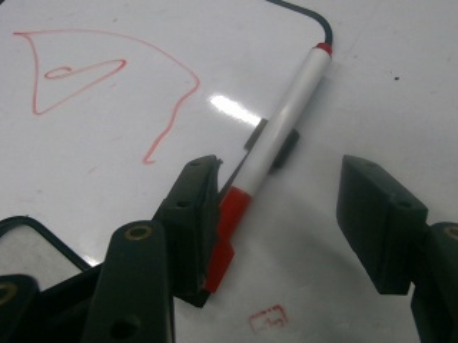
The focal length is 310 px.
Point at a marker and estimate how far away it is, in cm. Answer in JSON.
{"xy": [246, 182], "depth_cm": 12.5}
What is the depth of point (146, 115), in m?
0.150
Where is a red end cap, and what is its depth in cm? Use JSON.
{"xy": [236, 200], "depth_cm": 12.4}
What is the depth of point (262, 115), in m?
0.141
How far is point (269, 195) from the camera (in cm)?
13.1
